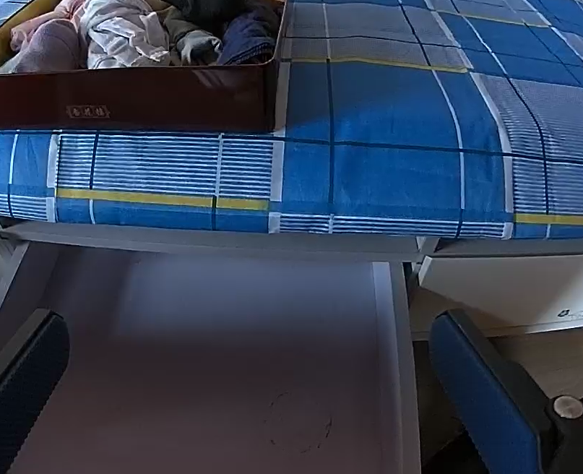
In this image, the depth of the blue plaid cloth at (440,109) is roughly 32.3 centimeters.
From the camera's viewpoint, the closer of the surface at (581,183) and the surface at (180,388) is the surface at (581,183).
The z-distance from the camera to the dark red box at (113,103) is 27.9 centimeters.
The direct distance between the dark red box at (113,103) and the surface at (50,72) works out to 5.2 centimeters.
Along the camera's viewing axis, the white drawer at (215,370) is 45.0 centimeters out.
In the comparison between the surface at (167,69) and the surface at (166,352), the closer to the camera is the surface at (167,69).
